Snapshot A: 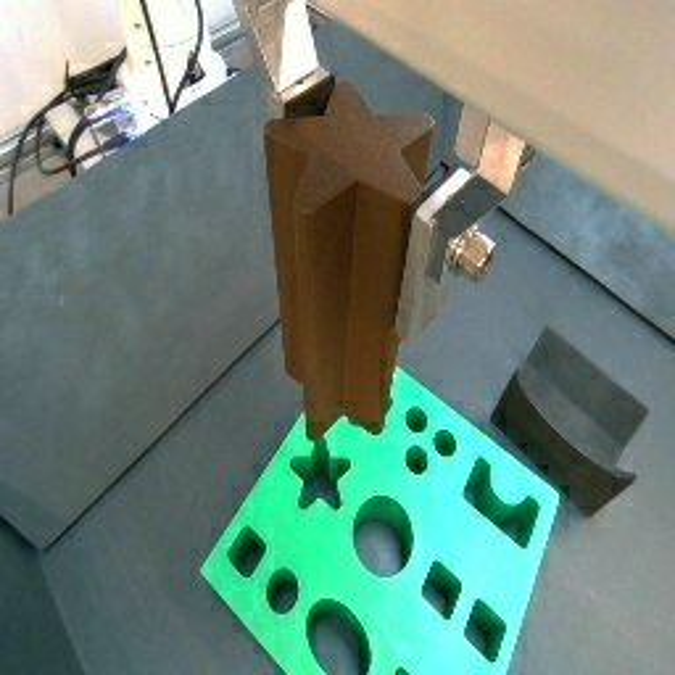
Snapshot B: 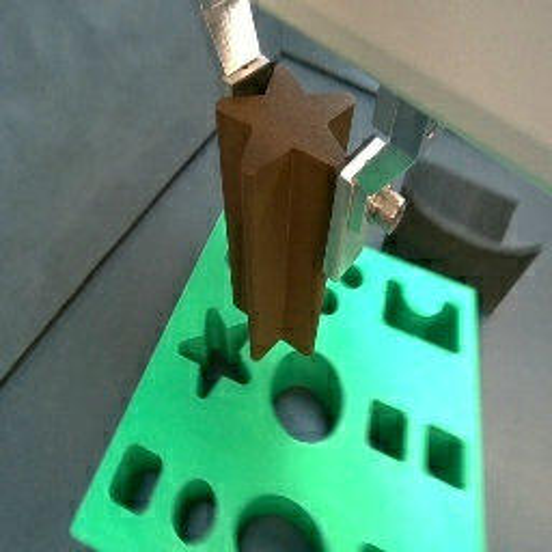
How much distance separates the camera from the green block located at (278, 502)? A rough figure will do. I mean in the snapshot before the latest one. Around 37cm
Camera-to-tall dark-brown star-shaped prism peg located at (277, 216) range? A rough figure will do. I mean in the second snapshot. Around 13cm
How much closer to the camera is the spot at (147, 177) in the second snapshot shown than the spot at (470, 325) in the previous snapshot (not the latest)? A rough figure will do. 14cm
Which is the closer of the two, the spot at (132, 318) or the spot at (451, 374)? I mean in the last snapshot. The spot at (451, 374)
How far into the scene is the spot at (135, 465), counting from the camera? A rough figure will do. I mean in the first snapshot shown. Around 44cm
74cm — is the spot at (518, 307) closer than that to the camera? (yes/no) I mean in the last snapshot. Yes
